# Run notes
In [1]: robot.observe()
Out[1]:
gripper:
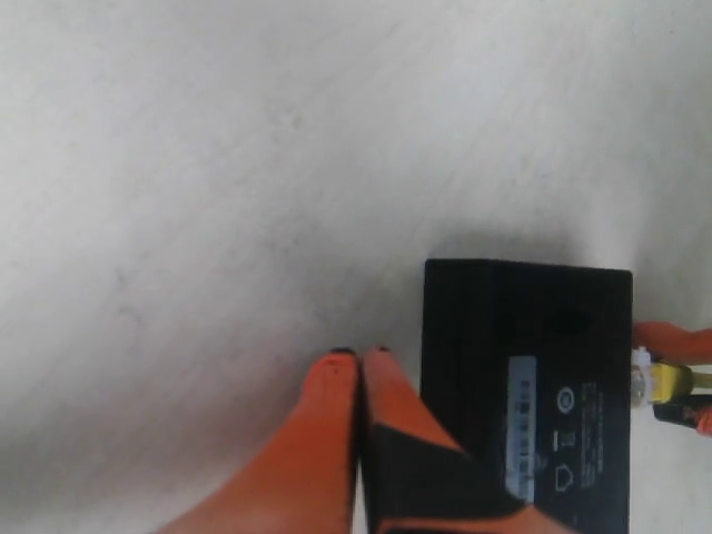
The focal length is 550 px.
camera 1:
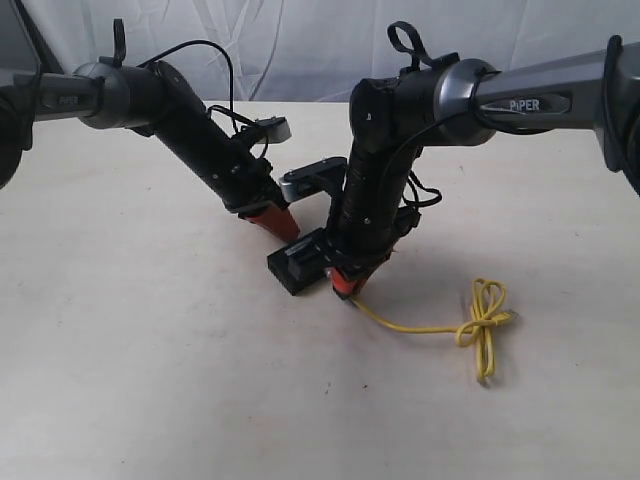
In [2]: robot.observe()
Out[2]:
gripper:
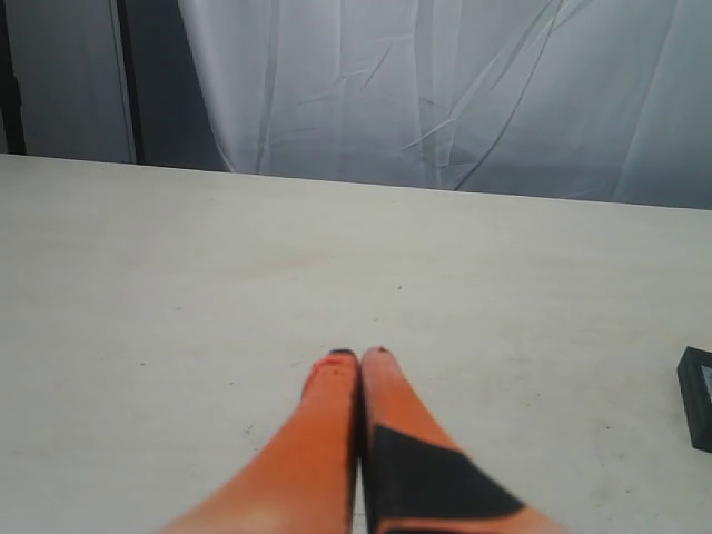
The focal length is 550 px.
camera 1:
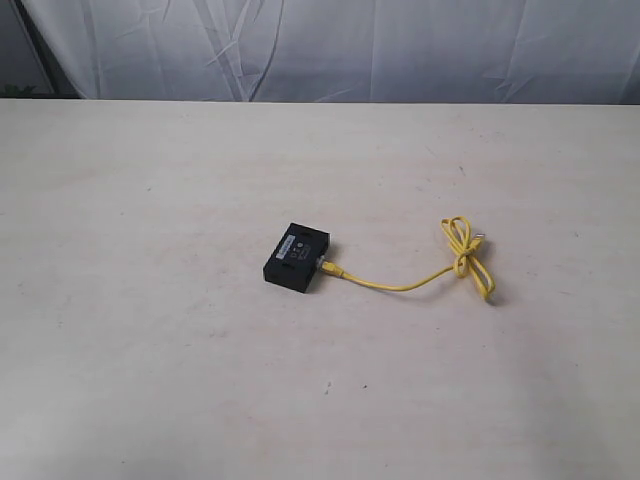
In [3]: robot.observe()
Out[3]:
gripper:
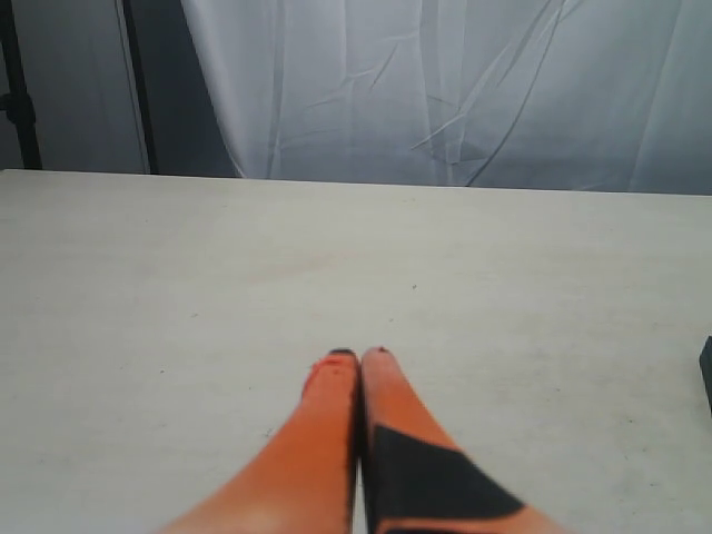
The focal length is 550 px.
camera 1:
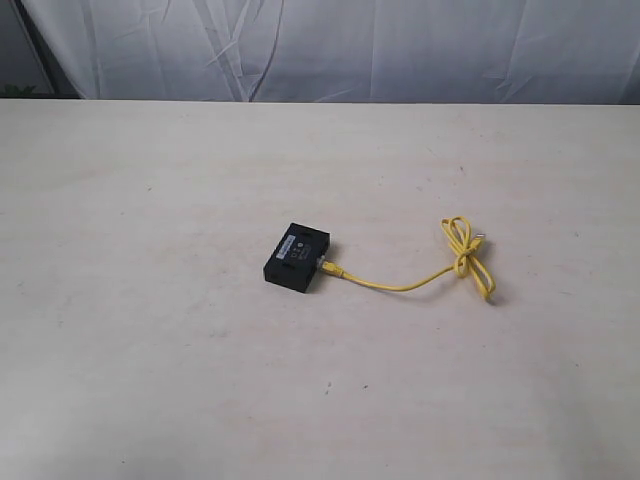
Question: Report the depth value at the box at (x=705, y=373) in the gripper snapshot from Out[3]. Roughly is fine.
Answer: 39cm

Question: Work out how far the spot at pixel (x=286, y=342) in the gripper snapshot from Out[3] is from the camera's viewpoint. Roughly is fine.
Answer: 42cm

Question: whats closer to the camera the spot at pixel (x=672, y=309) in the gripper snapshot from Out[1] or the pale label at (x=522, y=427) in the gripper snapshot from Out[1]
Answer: the pale label at (x=522, y=427) in the gripper snapshot from Out[1]

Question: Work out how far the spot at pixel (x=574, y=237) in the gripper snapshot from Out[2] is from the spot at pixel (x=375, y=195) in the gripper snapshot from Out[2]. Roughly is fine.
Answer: 23cm

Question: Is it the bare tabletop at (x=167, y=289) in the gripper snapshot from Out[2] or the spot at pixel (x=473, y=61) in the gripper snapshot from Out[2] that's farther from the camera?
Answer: the spot at pixel (x=473, y=61) in the gripper snapshot from Out[2]

